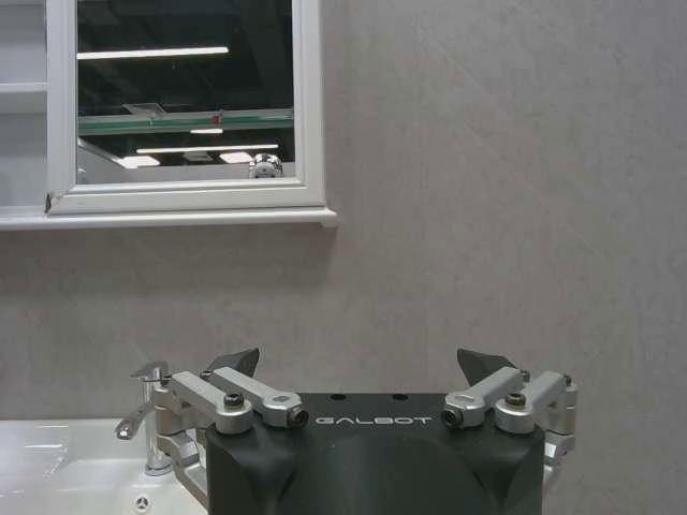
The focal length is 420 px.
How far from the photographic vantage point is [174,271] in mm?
809

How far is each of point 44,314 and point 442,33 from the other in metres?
0.950

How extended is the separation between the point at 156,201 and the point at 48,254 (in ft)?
0.988

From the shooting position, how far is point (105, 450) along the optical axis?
0.773 metres

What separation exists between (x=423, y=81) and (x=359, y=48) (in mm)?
140

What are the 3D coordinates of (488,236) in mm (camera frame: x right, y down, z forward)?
(286, -45, 795)

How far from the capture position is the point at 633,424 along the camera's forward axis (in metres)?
0.780

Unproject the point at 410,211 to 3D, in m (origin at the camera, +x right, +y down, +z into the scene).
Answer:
(0.138, -0.092, 0.801)

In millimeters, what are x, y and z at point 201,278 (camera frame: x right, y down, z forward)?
(-264, 35, 808)

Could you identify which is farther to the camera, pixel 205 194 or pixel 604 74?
pixel 604 74

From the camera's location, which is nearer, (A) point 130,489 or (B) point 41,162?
(A) point 130,489

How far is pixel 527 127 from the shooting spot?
0.797m

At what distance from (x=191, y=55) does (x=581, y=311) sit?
85.4 centimetres

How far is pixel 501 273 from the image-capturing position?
31.23 inches

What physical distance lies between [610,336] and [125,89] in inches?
39.19

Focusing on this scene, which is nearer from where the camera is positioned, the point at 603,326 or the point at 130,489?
the point at 130,489

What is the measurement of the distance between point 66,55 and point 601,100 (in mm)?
975

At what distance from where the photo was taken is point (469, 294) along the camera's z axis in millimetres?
794

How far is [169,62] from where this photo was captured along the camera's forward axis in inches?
29.01

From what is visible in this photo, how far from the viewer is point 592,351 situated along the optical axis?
0.785 meters

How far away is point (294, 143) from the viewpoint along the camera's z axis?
708 mm
